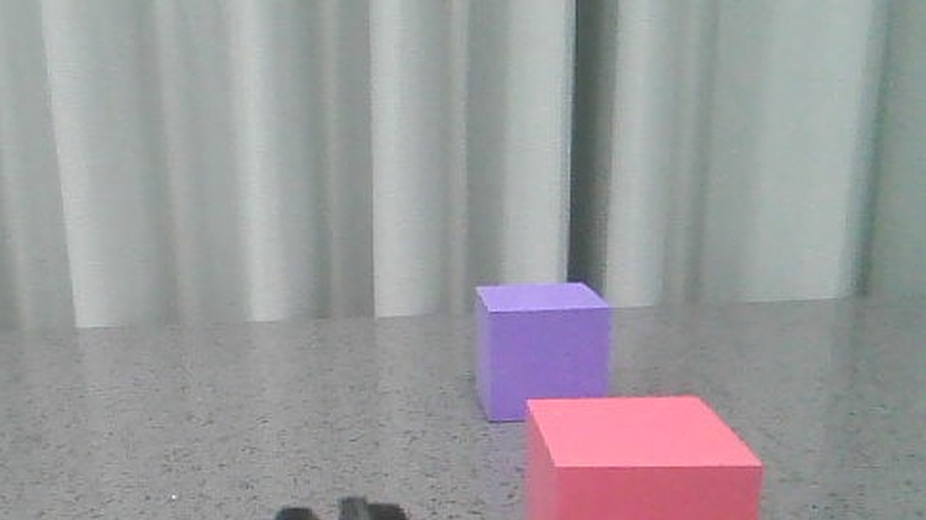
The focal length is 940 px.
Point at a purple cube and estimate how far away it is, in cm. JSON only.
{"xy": [544, 331], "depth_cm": 47.3}
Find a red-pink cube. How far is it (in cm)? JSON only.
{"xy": [641, 488], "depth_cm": 28.0}
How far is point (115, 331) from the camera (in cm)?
70.8
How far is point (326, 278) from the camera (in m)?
0.738
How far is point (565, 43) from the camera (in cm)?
66.6
